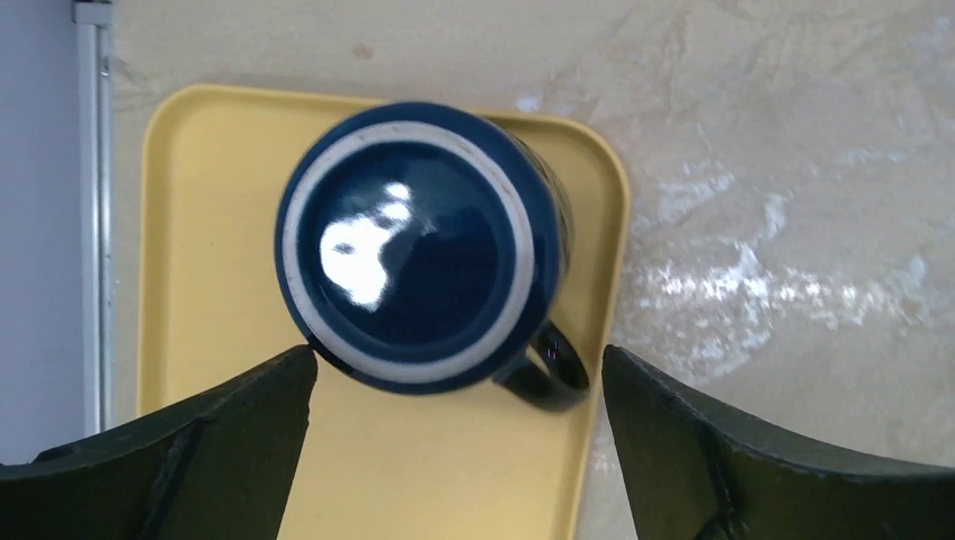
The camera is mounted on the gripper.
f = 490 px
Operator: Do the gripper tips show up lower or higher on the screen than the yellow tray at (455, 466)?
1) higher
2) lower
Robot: 1
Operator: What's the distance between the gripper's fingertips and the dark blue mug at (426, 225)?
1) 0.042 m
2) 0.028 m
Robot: 1
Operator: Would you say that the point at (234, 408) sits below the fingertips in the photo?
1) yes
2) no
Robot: 1
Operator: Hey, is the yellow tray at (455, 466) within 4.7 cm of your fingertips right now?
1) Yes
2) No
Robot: 2
